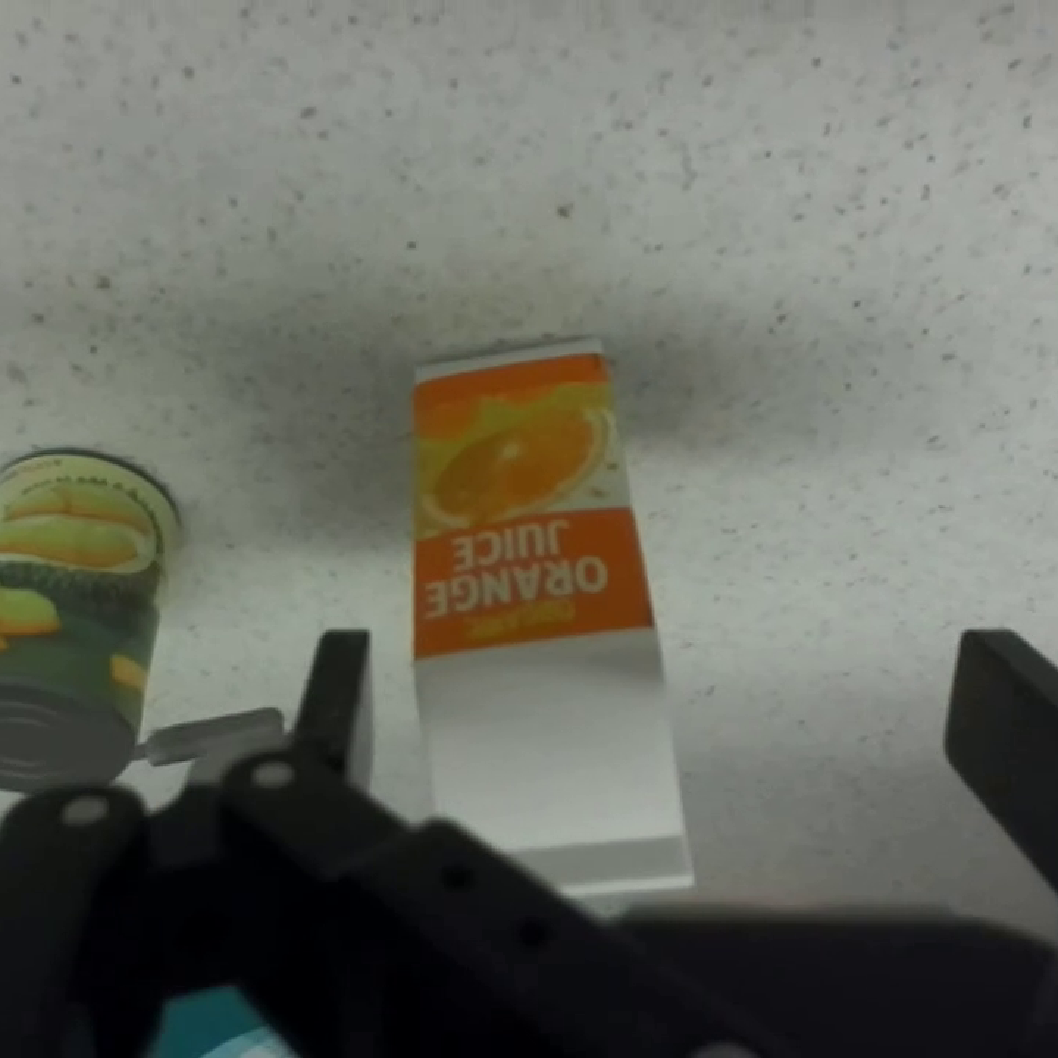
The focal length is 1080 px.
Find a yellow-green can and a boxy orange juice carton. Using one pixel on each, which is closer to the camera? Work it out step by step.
Yellow-green can: pixel (28, 700), depth: about 20.2 cm
Boxy orange juice carton: pixel (544, 722), depth: about 17.2 cm
Comparison: 17.2 < 20.2
Closer to the camera: boxy orange juice carton
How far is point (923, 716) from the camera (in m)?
0.327
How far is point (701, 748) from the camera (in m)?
0.339
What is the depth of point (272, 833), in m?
0.105
